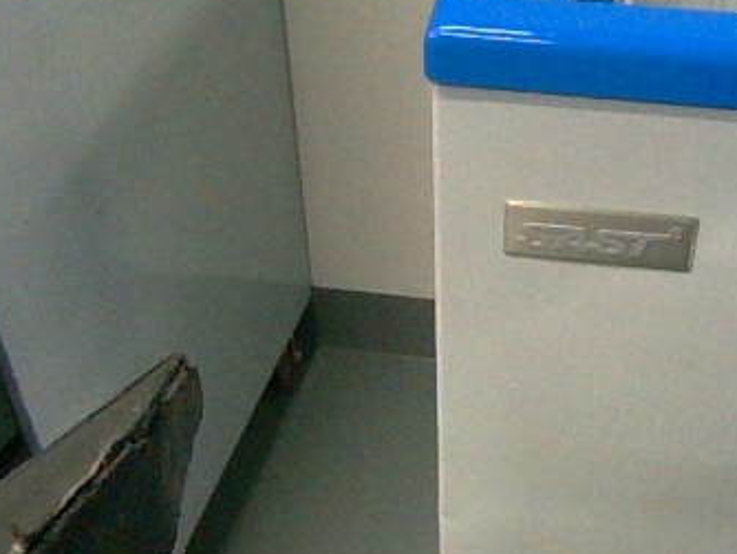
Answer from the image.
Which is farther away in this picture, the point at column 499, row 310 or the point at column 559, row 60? The point at column 499, row 310.
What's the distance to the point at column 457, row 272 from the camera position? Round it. Close to 35 centimeters.
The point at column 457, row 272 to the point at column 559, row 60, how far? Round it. About 10 centimeters apart.
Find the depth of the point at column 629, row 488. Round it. 39 centimeters or so.
